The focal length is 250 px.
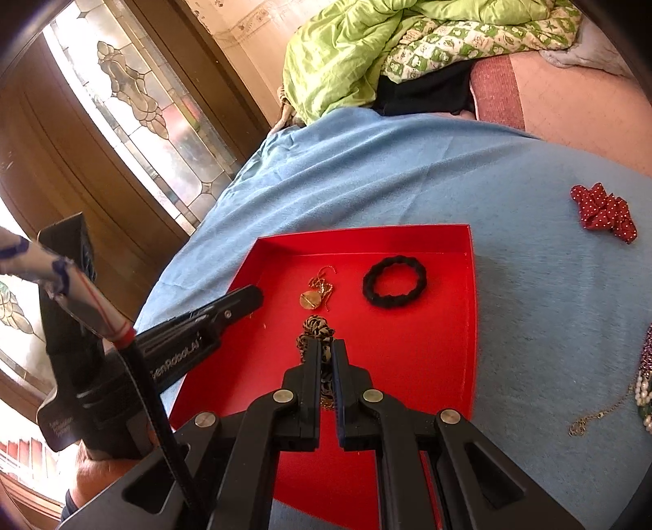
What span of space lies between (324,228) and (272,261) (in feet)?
0.255

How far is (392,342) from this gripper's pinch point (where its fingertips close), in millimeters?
80

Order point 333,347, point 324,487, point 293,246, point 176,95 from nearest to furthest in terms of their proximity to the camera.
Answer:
point 333,347 < point 324,487 < point 293,246 < point 176,95

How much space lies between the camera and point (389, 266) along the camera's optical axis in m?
0.230

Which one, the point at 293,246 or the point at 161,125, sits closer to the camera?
the point at 293,246

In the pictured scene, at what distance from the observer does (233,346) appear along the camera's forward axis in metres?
0.246

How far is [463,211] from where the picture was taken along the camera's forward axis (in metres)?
0.243

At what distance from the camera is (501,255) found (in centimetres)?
19.2

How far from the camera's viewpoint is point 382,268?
23.1cm

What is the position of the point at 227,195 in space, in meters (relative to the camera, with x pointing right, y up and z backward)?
(-0.215, 0.195, -0.521)

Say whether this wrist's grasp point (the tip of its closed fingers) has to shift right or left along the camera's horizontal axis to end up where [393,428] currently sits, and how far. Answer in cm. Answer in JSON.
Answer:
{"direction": "right", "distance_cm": 2.0}

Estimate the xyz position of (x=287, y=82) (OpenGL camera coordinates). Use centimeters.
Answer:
(-9.9, 56.2, -54.0)

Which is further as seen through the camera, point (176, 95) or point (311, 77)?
point (176, 95)

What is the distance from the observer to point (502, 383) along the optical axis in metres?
0.133

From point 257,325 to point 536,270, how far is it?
28.2cm

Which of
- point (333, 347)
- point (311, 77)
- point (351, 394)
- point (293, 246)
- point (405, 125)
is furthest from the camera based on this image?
point (311, 77)

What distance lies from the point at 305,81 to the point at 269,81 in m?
0.567

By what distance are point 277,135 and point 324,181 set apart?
34.6cm

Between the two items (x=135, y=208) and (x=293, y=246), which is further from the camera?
(x=135, y=208)

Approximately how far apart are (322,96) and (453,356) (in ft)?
1.902

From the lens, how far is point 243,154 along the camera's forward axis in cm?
92.5

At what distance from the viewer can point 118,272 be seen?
2.113ft

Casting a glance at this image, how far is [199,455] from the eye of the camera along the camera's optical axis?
0.049m

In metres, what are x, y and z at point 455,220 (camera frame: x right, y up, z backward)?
(0.146, 0.066, -0.239)

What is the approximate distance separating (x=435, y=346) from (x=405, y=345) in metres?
0.024

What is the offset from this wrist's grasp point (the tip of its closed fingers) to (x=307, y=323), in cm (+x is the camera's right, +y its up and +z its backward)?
(-0.9, 1.2, -1.3)

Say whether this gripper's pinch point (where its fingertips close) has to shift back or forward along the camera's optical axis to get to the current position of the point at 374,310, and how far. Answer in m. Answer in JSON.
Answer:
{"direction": "forward", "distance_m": 0.083}
